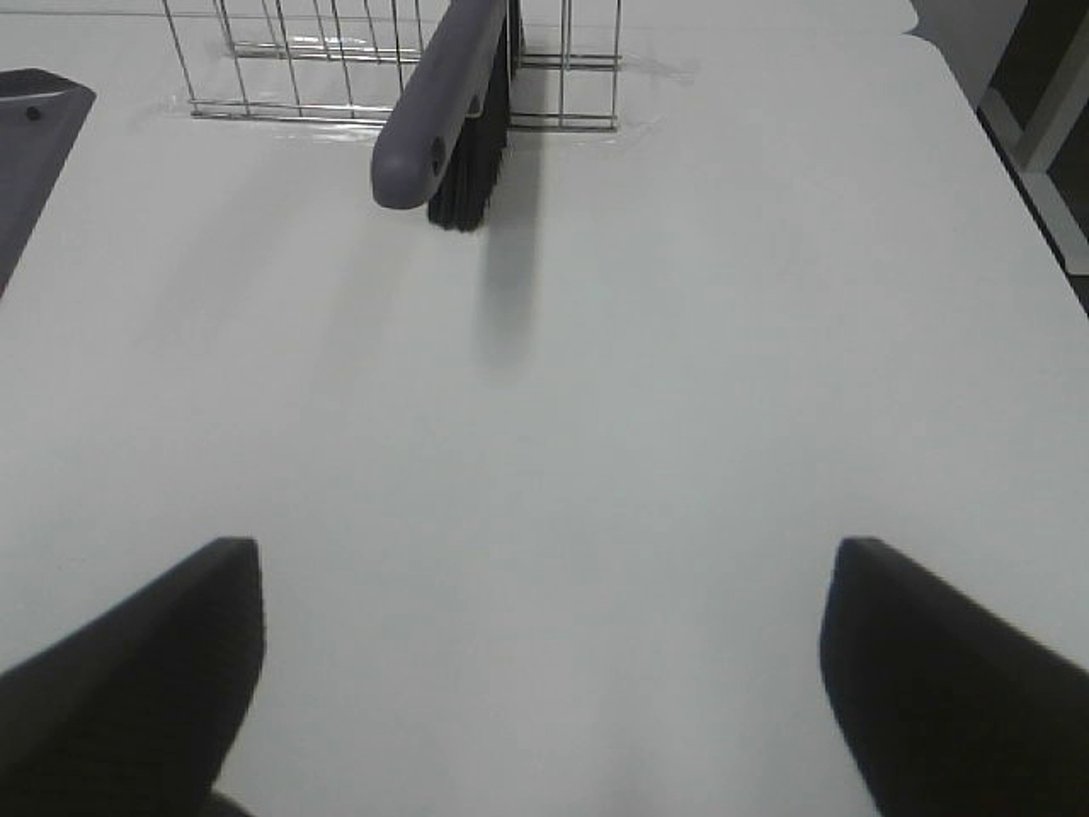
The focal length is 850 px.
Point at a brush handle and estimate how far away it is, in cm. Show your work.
Pixel: (444, 92)
Edge pixels: (407, 83), (468, 116)
Apparent size = √((468 − 407)² + (116 − 83)²) = 69 px
True size ≈ 3.2 cm
Distance from the camera = focal length × true size / apparent size = 850 × 3.2 / 69 = 39.4 cm
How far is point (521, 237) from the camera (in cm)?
52.8
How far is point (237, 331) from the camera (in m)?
0.473
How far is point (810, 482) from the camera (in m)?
0.414
